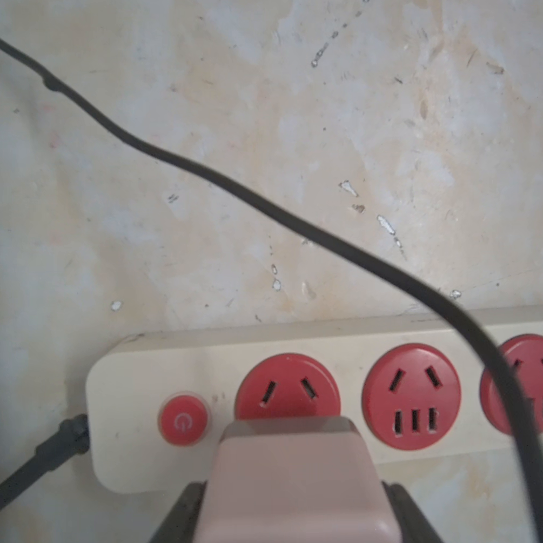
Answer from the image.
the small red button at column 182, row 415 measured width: 16 millimeters.
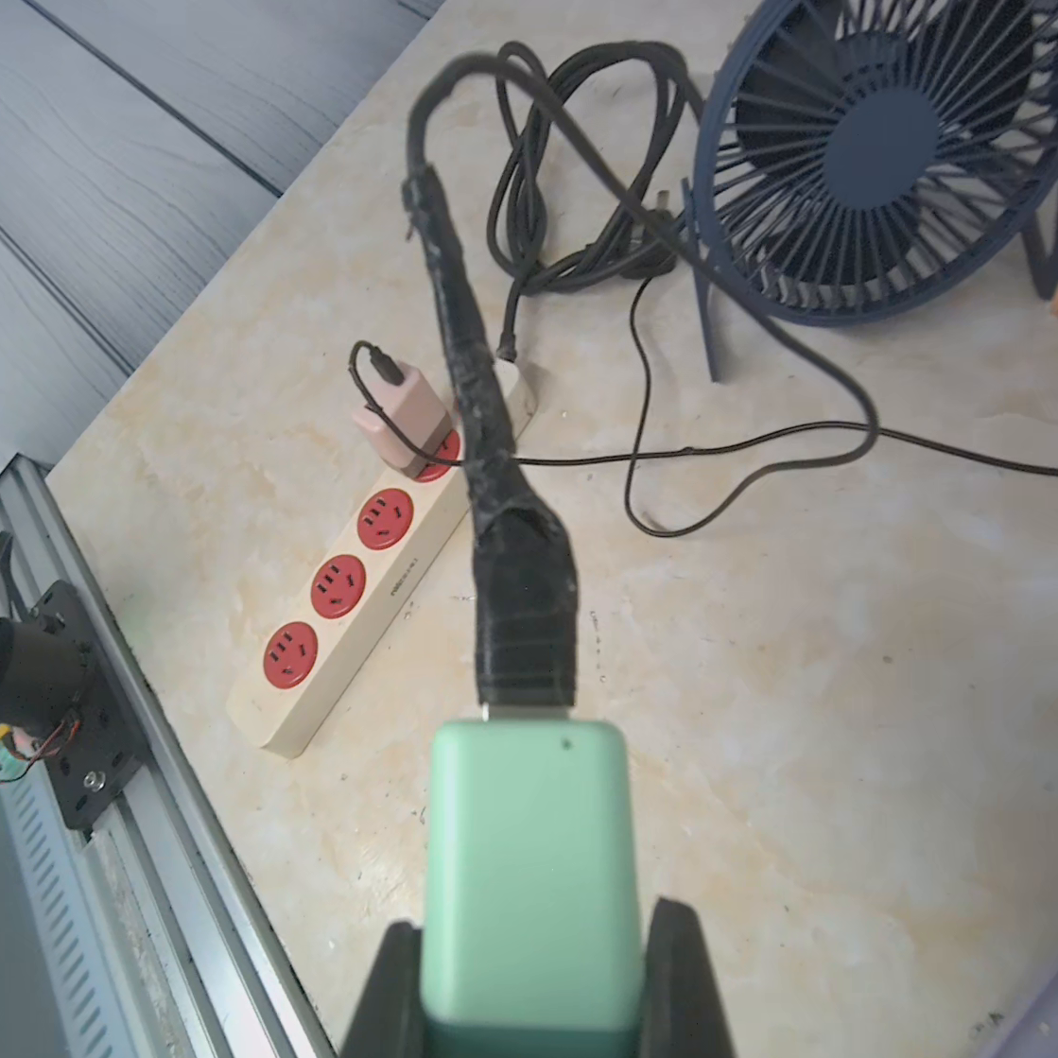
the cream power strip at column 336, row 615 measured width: 51 millimeters.
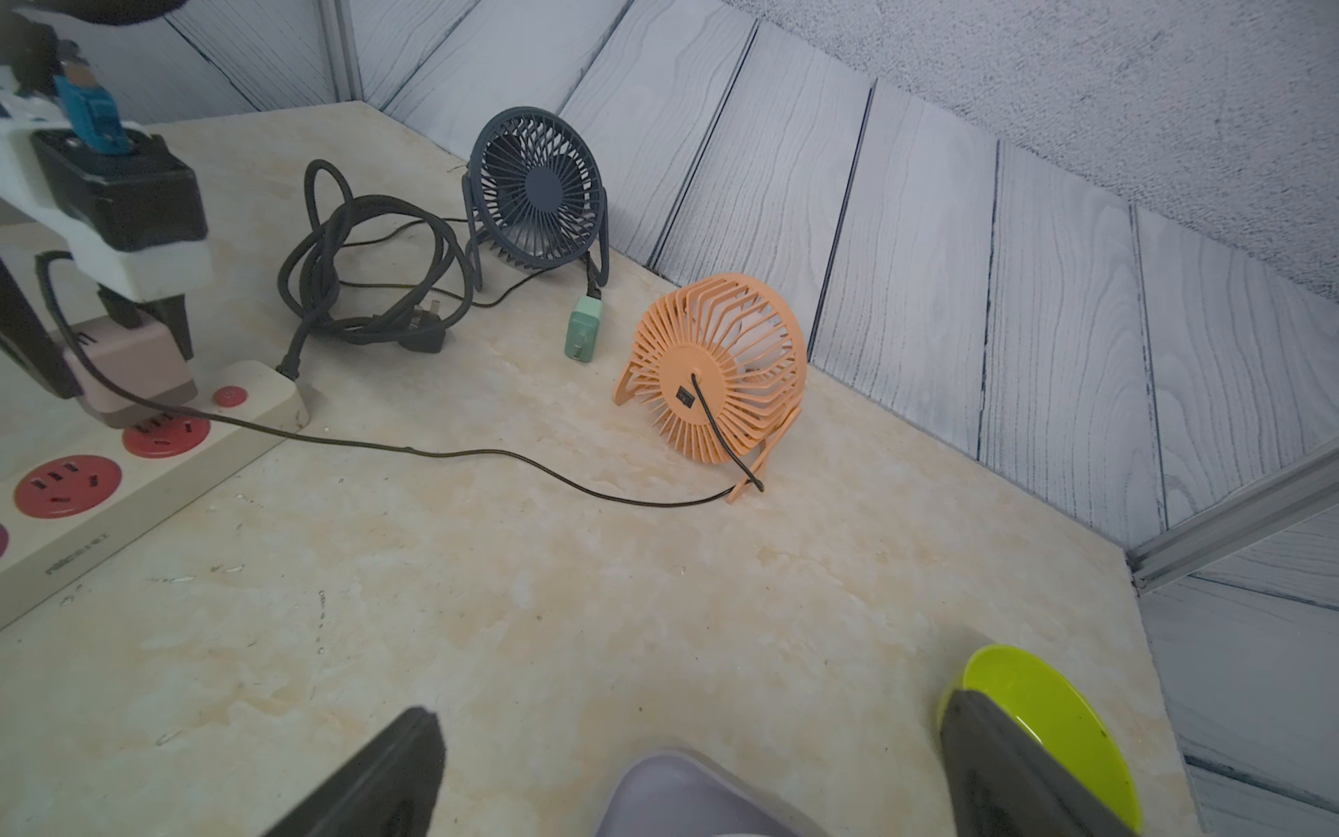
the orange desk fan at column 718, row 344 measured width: 136 millimeters.
